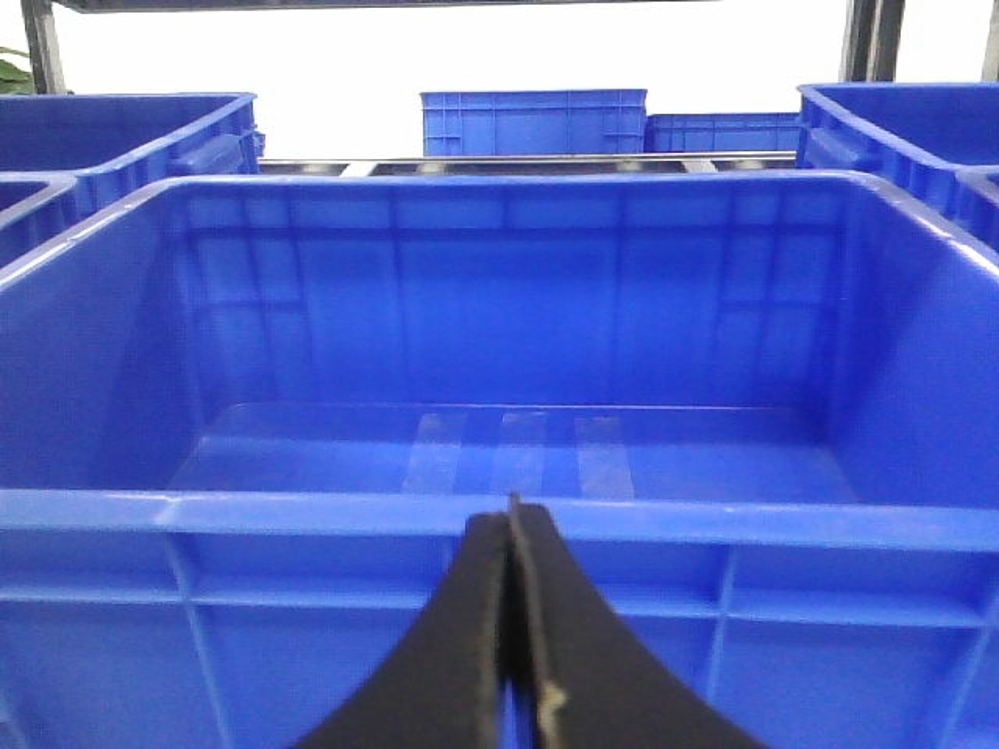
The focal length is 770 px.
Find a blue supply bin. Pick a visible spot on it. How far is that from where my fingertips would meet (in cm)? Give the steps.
Where the fingertips would meet: pixel (514, 567), depth ≈ 11.7 cm
Blue supply bin: pixel (465, 124), depth ≈ 144.9 cm
Forward = object depth - fingertip depth = 144.9 - 11.7 = 133.2 cm
Right of the fingertips ≈ -5.8 cm
Down from the fingertips ≈ -46.9 cm
Distance = √(forward² + right² + down²) = √(133.2² + (-5.8)² + (-46.9)²) = 141.3 cm
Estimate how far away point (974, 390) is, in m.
0.324
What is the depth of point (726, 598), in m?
0.191
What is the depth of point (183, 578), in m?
0.196
